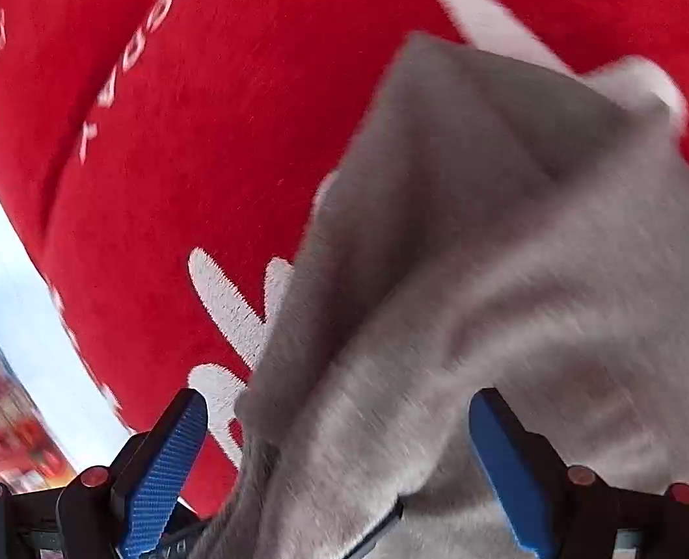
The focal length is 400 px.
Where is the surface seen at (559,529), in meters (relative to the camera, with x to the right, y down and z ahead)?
(0.043, 0.050, 0.060)

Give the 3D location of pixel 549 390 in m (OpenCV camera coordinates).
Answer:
(0.077, 0.042, 0.134)

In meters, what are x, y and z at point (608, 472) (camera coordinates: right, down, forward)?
(0.109, 0.079, 0.126)

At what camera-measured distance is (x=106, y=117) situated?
23.9cm

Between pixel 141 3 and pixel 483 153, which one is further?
pixel 141 3

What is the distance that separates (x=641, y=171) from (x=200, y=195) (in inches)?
8.15

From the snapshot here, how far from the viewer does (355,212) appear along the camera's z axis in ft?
0.487

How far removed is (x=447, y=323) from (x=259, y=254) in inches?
4.10

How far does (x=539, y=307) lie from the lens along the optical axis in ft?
0.418

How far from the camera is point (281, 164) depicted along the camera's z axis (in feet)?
0.607

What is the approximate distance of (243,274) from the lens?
202 millimetres

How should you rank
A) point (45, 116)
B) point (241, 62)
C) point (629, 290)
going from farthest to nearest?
point (45, 116)
point (241, 62)
point (629, 290)

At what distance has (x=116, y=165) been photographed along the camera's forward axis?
237 millimetres

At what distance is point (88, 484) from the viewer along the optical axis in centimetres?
6.7

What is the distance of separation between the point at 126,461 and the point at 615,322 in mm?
161

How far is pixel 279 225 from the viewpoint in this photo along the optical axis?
19.0 centimetres

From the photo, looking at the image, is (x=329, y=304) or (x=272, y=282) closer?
(x=329, y=304)

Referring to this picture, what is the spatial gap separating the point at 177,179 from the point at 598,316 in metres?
0.220

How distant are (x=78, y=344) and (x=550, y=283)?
0.364 metres

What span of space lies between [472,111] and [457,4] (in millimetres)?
54

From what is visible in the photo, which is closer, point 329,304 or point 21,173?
point 329,304

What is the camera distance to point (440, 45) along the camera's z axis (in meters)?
0.135

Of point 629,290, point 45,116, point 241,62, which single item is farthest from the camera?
point 45,116
